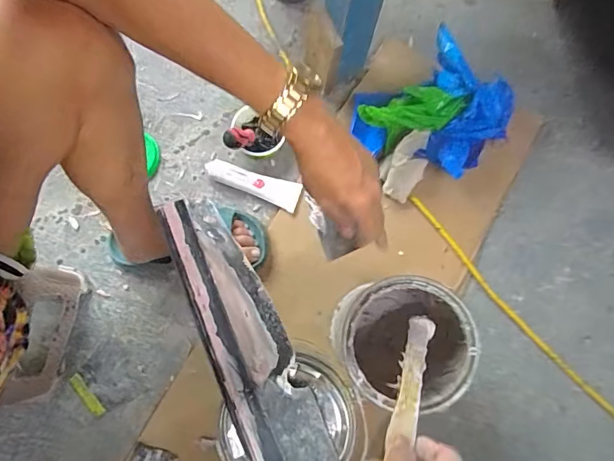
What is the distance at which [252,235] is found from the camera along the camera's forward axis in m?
0.742

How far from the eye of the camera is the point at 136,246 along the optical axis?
0.669m

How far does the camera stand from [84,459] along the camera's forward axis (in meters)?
0.694

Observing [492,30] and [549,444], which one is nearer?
[549,444]

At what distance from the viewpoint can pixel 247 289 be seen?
0.515 metres

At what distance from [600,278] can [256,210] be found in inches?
23.28

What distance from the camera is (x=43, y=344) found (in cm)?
73.2

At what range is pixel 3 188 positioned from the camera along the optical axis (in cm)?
40.7

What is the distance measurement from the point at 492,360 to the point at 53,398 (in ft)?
2.369

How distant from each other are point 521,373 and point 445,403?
282 millimetres

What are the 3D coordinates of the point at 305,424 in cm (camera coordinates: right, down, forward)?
(-0.2, 22.0, 50.9)

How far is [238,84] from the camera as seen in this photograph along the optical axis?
375 millimetres

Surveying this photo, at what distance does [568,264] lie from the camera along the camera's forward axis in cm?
78.2

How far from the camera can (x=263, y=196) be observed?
0.762 metres

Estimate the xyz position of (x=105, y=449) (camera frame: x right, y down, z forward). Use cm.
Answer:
(-32.2, 34.9, 69.7)

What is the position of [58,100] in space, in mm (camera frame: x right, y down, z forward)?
(-198, -103, 345)

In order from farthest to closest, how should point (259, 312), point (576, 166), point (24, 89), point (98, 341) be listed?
point (576, 166) → point (98, 341) → point (259, 312) → point (24, 89)

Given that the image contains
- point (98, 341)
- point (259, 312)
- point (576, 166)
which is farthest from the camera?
point (576, 166)

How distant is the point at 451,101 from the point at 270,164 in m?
0.316

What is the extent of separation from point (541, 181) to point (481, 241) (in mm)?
149

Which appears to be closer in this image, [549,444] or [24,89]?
[24,89]

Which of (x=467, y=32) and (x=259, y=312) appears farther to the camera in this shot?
(x=467, y=32)

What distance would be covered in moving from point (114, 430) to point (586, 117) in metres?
0.961
